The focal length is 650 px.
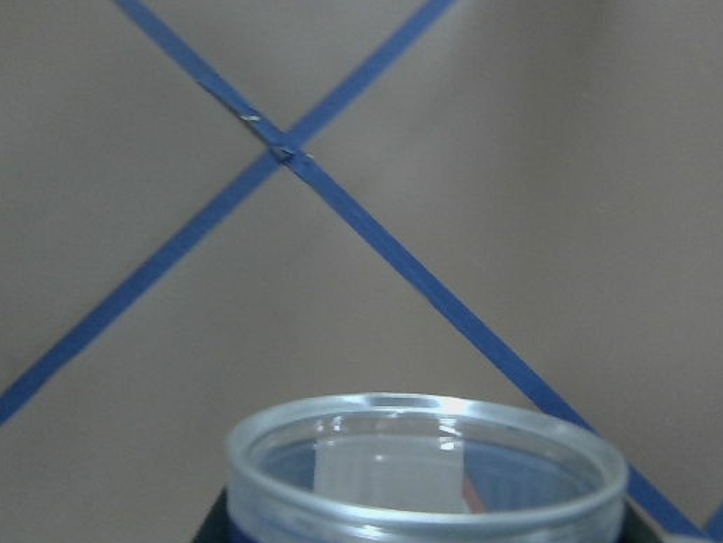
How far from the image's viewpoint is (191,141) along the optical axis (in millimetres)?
293

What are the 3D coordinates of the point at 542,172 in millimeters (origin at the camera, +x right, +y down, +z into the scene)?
(83, -46, 295)

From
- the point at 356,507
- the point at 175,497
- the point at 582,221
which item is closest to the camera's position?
the point at 356,507

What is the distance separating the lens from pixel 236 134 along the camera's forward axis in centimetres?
29.4

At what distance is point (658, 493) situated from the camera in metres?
0.272

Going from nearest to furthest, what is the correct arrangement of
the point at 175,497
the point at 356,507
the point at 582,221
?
the point at 356,507 → the point at 175,497 → the point at 582,221

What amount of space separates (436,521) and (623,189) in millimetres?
218

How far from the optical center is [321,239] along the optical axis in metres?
0.287

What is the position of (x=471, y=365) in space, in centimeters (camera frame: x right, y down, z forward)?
(4.7, 4.0, 27.9)

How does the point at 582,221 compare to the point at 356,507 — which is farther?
the point at 582,221

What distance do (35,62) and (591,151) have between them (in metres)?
0.261

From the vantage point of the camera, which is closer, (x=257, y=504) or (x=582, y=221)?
(x=257, y=504)

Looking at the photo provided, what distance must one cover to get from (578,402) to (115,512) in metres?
0.198

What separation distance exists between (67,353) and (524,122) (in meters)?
0.227

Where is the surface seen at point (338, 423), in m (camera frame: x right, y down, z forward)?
(-0.007, 0.047, 0.203)

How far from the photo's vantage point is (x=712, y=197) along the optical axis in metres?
0.295

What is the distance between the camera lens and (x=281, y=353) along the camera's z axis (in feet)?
0.913

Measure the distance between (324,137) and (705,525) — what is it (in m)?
0.234

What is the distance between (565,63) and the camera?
0.304 m

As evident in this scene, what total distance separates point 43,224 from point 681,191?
0.288 meters

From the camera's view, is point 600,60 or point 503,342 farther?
point 600,60

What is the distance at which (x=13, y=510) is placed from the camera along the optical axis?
26.5cm

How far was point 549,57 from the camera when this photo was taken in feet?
0.998
